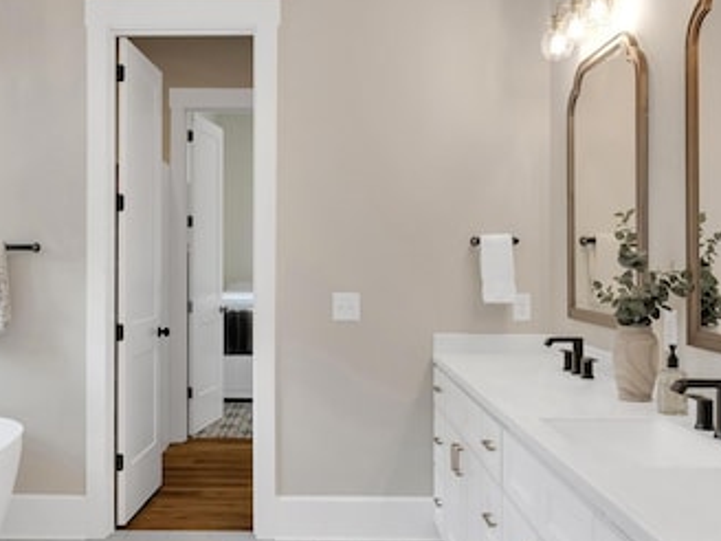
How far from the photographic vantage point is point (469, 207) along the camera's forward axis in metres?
3.19

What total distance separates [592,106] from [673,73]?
1.93 feet

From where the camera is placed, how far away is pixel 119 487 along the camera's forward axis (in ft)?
10.5

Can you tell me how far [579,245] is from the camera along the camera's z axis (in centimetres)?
291

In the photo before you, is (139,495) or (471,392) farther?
(139,495)

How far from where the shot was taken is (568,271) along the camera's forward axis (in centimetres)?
305

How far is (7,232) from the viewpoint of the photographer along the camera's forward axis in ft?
9.97

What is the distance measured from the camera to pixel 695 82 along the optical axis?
6.63ft

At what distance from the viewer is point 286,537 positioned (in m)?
3.12

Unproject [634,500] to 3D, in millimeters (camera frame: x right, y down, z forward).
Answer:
(438, 371, 1242)

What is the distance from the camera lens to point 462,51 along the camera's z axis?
3171 mm

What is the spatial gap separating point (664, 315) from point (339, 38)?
1.75 meters

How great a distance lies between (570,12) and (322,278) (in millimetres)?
1418

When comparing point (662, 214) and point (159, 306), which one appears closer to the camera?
point (662, 214)

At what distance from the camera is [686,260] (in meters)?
2.07

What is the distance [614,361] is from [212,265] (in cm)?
344

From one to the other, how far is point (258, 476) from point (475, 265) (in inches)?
51.2

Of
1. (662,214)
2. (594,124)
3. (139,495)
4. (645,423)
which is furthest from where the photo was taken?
(139,495)

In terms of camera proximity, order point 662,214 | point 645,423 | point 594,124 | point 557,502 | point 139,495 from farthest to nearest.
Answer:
point 139,495 > point 594,124 > point 662,214 > point 645,423 > point 557,502

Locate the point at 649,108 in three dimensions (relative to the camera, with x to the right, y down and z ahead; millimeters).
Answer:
(876, -496, 2322)

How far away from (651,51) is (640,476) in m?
1.43

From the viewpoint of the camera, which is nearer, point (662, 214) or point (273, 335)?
point (662, 214)

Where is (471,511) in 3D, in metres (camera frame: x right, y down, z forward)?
(0.35, 0.77, 2.39)
